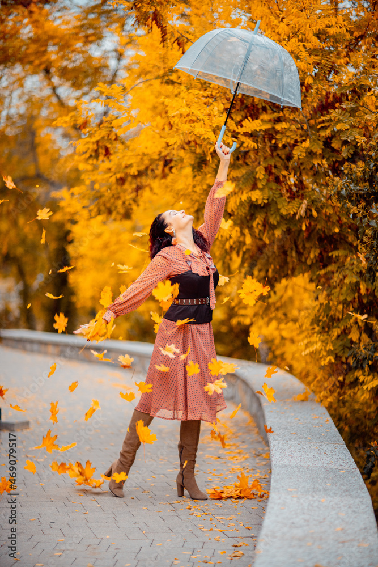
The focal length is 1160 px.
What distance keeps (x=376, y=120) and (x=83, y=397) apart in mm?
7946

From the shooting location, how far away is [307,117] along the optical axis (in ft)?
33.7

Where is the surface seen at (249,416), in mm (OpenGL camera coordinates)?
(707, -1563, -13609)

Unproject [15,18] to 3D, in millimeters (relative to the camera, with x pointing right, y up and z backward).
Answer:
(-2346, 3565, -15602)

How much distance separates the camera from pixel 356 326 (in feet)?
32.3

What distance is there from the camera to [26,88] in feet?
81.6

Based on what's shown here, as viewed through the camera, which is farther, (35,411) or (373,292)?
(35,411)

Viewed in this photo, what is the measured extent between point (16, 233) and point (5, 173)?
250 inches

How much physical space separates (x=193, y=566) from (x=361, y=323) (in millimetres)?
4371

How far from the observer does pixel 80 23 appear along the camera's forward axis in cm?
1670

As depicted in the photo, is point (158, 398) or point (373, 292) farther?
point (373, 292)

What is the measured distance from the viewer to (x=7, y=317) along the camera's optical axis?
137 ft

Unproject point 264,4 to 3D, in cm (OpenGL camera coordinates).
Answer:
(63, 230, -956)

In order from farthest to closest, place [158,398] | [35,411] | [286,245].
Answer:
[35,411] → [286,245] → [158,398]

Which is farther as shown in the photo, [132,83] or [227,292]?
[227,292]

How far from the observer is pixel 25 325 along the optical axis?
40531mm

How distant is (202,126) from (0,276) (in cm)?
3239

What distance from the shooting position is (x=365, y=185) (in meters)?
8.55

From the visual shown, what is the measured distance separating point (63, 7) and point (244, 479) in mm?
10854

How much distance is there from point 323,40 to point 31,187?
20.7m

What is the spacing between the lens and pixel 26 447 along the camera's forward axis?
10.7 m

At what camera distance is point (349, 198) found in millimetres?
8648

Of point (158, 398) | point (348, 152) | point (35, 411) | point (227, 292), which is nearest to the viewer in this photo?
point (158, 398)
